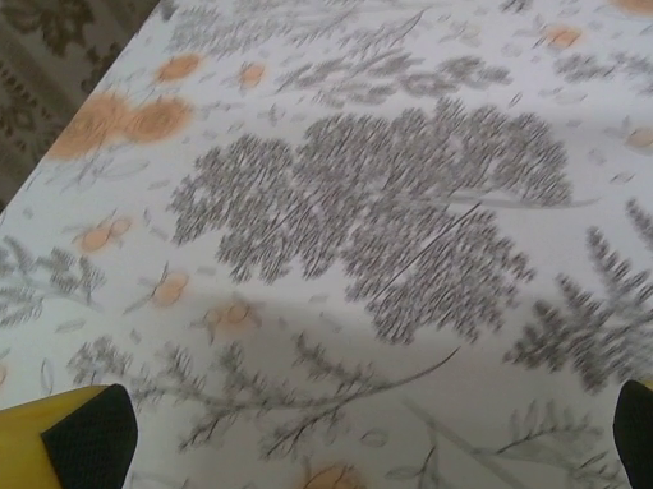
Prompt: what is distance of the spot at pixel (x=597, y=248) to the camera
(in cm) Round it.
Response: Relative to the camera, the spot at pixel (x=597, y=248) sits at a depth of 15 cm.

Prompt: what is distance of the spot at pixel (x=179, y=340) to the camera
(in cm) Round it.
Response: Relative to the camera, the spot at pixel (x=179, y=340) sits at a depth of 17 cm.

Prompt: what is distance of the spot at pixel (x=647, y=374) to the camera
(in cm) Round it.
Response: Relative to the camera, the spot at pixel (x=647, y=374) sits at a depth of 13 cm.

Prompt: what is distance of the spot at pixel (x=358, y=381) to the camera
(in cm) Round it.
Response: Relative to the camera, the spot at pixel (x=358, y=381) sits at a depth of 15 cm.

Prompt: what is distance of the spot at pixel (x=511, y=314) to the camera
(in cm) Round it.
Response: Relative to the camera, the spot at pixel (x=511, y=314) sits at a depth of 15 cm.

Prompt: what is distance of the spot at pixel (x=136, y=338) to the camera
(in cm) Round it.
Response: Relative to the camera, the spot at pixel (x=136, y=338) sits at a depth of 18 cm.

